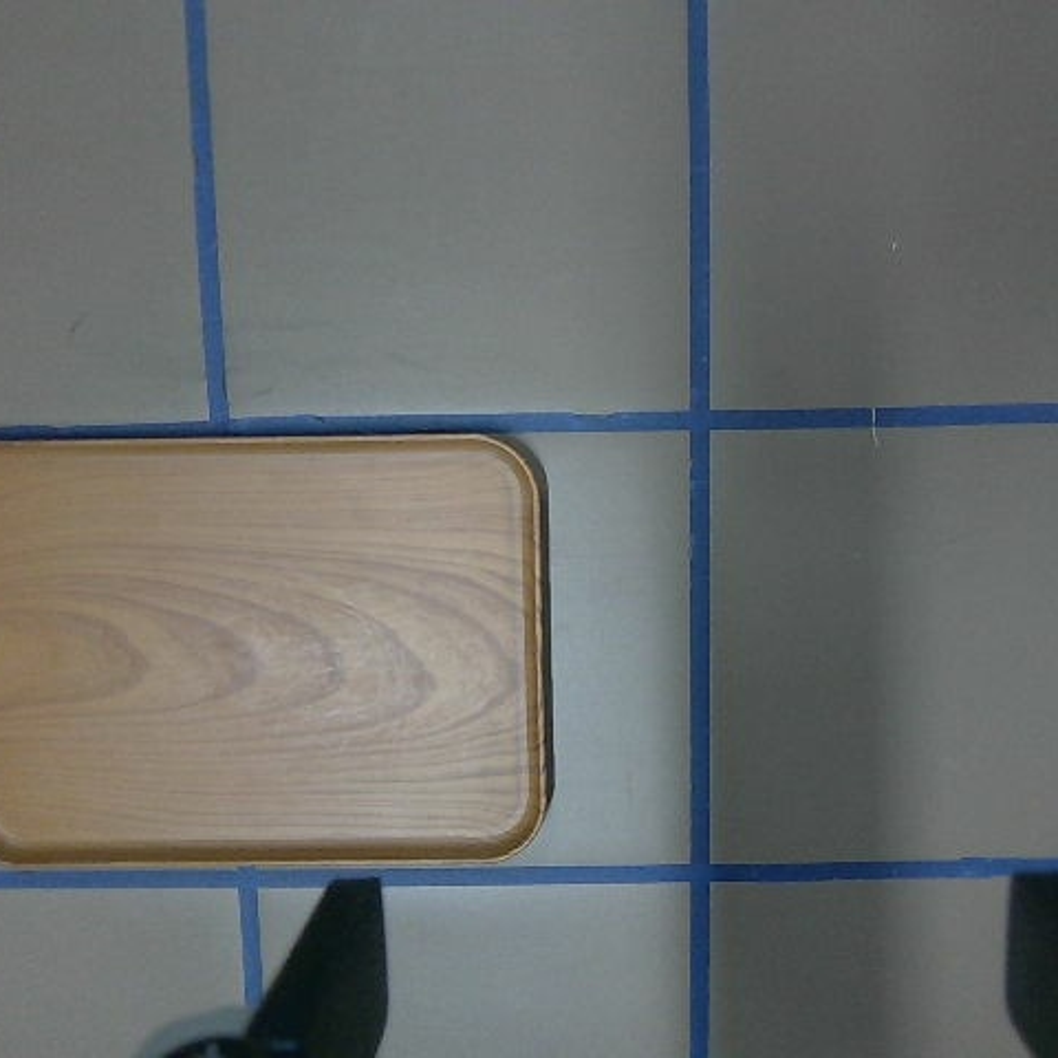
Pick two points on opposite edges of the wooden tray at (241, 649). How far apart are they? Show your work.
True span ≈ 22.7 cm
Opposite edges: (236, 438), (243, 866)
Span in pixels = sqrt((243 - 236)^2 + (866 - 438)^2) = 428 px
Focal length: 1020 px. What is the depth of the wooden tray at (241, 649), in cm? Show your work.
Distance = focal length * true span / span in pixels = 1020 * 22.7 / 428 = 54.1 cm
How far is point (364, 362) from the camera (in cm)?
51.1
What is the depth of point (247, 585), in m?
0.524
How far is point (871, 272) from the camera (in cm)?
50.4
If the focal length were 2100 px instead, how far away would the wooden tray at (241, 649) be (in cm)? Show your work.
Distance = focal length * true span / span in pixels = 2100 * 22.7 / 428 = 111.4 cm
